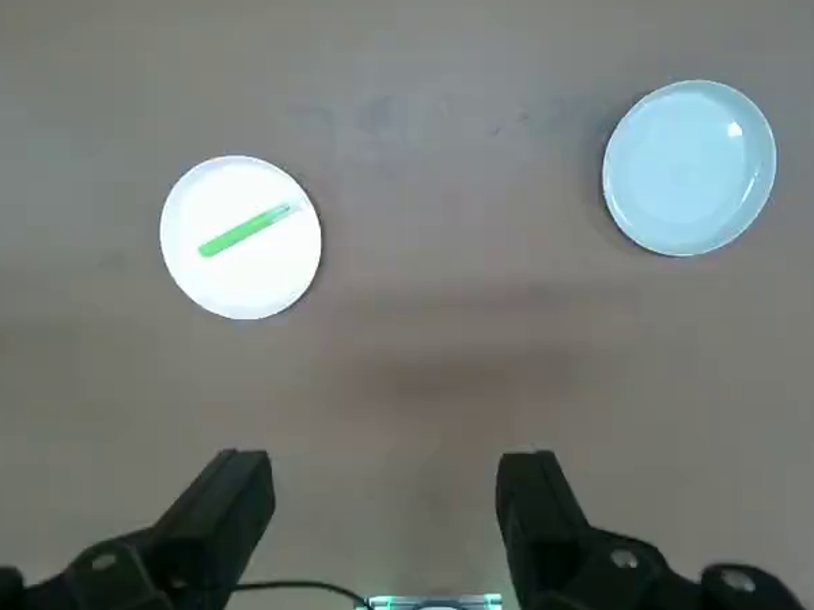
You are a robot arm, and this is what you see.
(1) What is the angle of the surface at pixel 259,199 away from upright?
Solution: 88°
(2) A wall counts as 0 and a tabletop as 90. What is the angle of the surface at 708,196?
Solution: 89°
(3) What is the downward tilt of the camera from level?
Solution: 78°
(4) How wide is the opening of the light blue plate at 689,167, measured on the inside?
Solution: 17 cm
